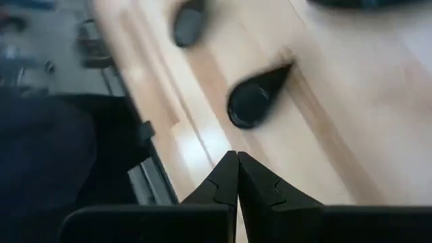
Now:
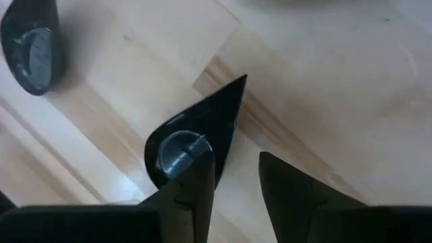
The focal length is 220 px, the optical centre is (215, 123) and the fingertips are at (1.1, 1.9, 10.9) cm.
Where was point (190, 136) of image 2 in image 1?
[257, 89]
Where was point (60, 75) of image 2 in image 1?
[195, 39]
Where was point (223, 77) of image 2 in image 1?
[286, 56]
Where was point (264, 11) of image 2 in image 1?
[321, 22]
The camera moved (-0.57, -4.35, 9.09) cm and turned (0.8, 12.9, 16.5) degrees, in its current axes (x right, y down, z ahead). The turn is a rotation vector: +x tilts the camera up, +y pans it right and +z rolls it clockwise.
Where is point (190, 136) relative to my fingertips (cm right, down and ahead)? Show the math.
Match in image 1: (257, 89)
Lens distortion: small
Without the rotation = (257, 89) rotated by (-0.8, -12.9, -16.5) degrees = (197, 89)
Shift in y = 89 - 136 = -47 px
Pixels from centre = 89 - 123 = -34 px
Depth = (focal length * move down - pixels from centre * move ahead) / shift = (220 * (-4.35) - (-34) * 9.09) / (-47) = (-957 - (-309.06)) / (-47) = -647.94 / (-47) = 13.8 cm
Right of the camera = (x - centre x) * depth / focal length = (190 - 215) * 13.8 / 220 = -1.6 cm
Down from the camera = (y - centre y) * depth / focal length = (136 - 123) * 13.8 / 220 = 0.8 cm
From the fingertips = (right, down, depth) - fingertips = (-1.6, 0.8, 13.8) - (1.1, 1.9, 10.9) = (-2.7, -1.1, 2.9) cm
Between the fingers? no
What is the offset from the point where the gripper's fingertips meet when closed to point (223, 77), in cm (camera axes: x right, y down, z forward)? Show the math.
Match in image 1: (286, 56)
Lens distortion: small
Without the rotation = (286, 56) rotated by (-0.8, -12.9, -16.5) degrees = (214, 52)
Shift in y = 52 - 77 = -25 px
Pixels from centre = 52 - 123 = -71 px
Depth = (focal length * move down - pixels from centre * move ahead) / shift = (220 * (-4.35) - (-71) * 9.09) / (-25) = (-957 - (-645.39)) / (-25) = -311.61 / (-25) = 12.5 cm
Right of the camera = (x - centre x) * depth / focal length = (223 - 215) * 12.5 / 220 = 0.5 cm
Down from the camera = (y - centre y) * depth / focal length = (77 - 123) * 12.5 / 220 = -2.6 cm
From the fingertips = (right, down, depth) - fingertips = (0.5, -2.6, 12.5) - (1.1, 1.9, 10.9) = (-0.6, -4.5, 1.6) cm
Between the fingers? no
